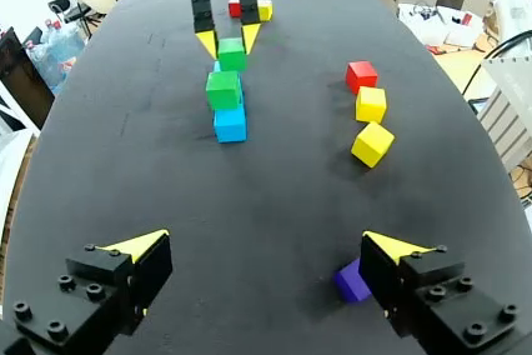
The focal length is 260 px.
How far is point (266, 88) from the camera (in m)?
0.340
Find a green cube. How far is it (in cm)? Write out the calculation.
Location: (222, 86)
Endpoints: (223, 71), (223, 109)
Span in the image = 109 - 71 = 38 px
Real span ≈ 4.0 cm
Depth = focal length × real span / span in the image = 260 × 4.0 / 38 = 27.4 cm
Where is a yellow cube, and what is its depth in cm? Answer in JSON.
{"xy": [372, 143], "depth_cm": 24.6}
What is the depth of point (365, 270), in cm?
9.6
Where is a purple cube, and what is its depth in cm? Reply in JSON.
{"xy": [354, 289], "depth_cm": 16.8}
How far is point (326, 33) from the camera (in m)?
0.419
